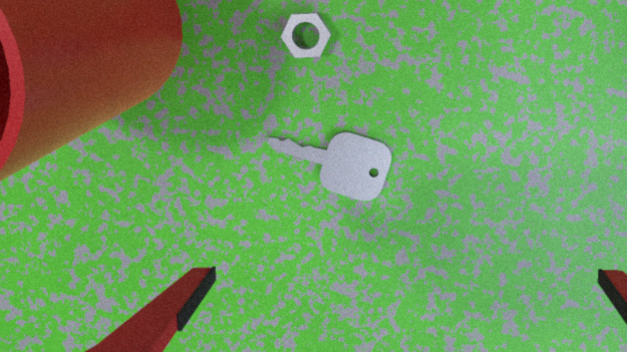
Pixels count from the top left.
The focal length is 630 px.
<question>Which direction and how far sideways to align the fingertips with the mug?</question>
<answer>82 mm left</answer>
<question>Would the hand remain short of the nut following a 100 mm forward move along its axis?</question>
<answer>Nope</answer>
<question>Is the nut right of the gripper or left of it?</question>
<answer>Left</answer>
<question>Along the gripper's pointing direction, how far is the fingertip plane from the key?</question>
<answer>84 mm</answer>
<question>Tell me the horizontal and vertical moves to align the end effector with the key.</question>
<answer>24 mm left, 9 mm up</answer>
<question>Straight-line distance, gripper fingertips to the surface at x=459, y=210?</question>
<answer>94 mm</answer>
<question>The mug — depth?</question>
<answer>146 mm</answer>
